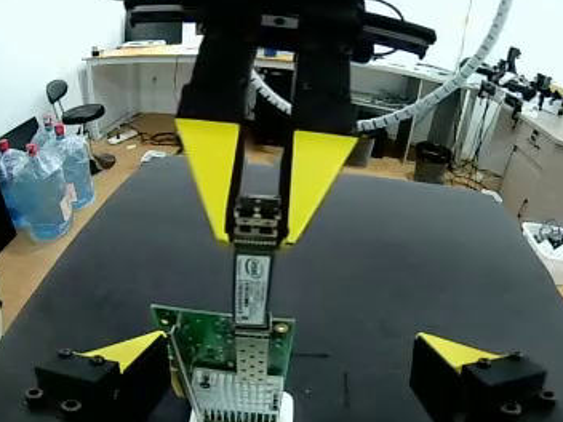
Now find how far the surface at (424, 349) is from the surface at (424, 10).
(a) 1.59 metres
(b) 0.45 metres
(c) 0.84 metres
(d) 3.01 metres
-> (d) 3.01 metres
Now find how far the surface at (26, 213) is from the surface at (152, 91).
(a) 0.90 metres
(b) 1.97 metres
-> (b) 1.97 metres
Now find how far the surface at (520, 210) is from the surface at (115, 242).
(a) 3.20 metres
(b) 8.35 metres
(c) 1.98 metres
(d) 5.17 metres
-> (c) 1.98 metres
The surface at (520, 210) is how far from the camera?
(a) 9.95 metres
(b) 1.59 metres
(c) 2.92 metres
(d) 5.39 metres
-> (b) 1.59 metres
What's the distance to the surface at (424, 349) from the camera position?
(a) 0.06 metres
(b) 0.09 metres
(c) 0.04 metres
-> (b) 0.09 metres
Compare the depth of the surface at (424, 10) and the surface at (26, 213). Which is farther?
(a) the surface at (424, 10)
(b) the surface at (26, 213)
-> (a) the surface at (424, 10)
